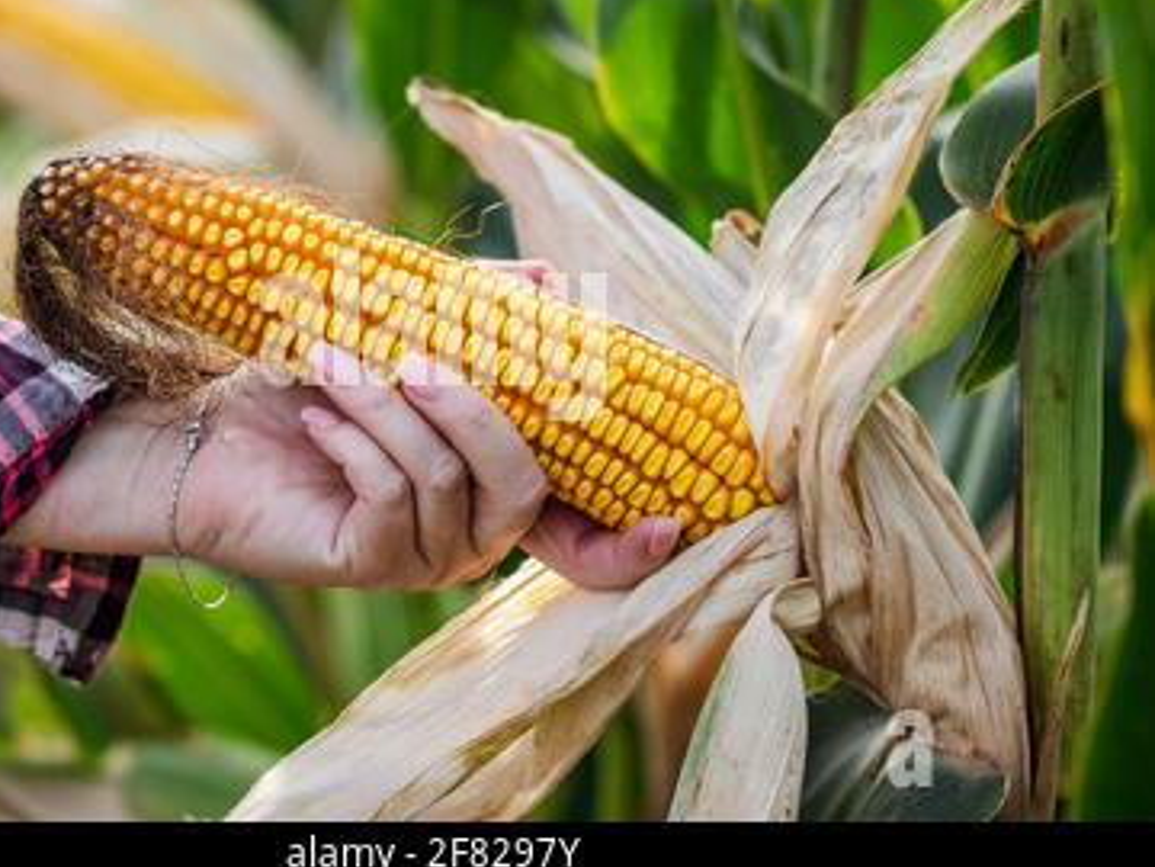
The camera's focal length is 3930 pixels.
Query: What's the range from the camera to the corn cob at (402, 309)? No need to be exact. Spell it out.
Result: thirty-nine inches
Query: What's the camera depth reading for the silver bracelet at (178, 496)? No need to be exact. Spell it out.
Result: forty inches
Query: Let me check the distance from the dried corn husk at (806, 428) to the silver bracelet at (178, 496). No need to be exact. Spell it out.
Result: six inches
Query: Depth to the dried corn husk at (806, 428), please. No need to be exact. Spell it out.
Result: forty inches
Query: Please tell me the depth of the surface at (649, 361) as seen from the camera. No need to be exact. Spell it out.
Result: thirty-nine inches
